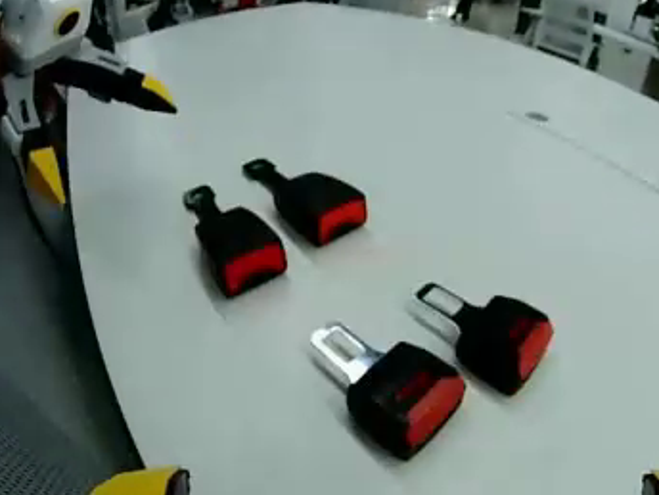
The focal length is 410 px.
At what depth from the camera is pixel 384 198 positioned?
0.38m

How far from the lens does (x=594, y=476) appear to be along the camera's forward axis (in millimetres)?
169

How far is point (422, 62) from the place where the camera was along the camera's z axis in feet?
2.58

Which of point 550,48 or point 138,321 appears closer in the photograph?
point 138,321

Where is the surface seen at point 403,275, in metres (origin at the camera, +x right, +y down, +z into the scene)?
(0.055, 0.021, 0.300)

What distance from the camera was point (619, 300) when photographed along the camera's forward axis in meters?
0.27

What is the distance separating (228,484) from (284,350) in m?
0.09

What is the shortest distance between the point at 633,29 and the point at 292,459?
480.2 centimetres

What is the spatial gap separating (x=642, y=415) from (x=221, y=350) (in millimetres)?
286

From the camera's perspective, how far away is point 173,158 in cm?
45.9

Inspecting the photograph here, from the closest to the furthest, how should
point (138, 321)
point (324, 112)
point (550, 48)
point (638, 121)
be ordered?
point (138, 321)
point (324, 112)
point (638, 121)
point (550, 48)

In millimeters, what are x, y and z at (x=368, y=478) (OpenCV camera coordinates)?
(17, 119, 186)

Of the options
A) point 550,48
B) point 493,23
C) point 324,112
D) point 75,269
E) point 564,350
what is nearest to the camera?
point 564,350

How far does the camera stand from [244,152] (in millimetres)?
458

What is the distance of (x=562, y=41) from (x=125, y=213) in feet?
11.73

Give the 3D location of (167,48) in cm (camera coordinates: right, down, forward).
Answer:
(-48.4, -56.8, 100.9)

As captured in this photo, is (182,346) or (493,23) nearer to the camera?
(182,346)

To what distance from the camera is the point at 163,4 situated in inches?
165.97

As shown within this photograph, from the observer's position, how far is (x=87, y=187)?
427mm

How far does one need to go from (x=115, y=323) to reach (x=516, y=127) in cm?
55.1

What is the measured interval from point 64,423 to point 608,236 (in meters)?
0.48

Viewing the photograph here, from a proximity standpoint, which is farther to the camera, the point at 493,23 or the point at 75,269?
the point at 493,23

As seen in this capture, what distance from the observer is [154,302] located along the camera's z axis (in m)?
0.29
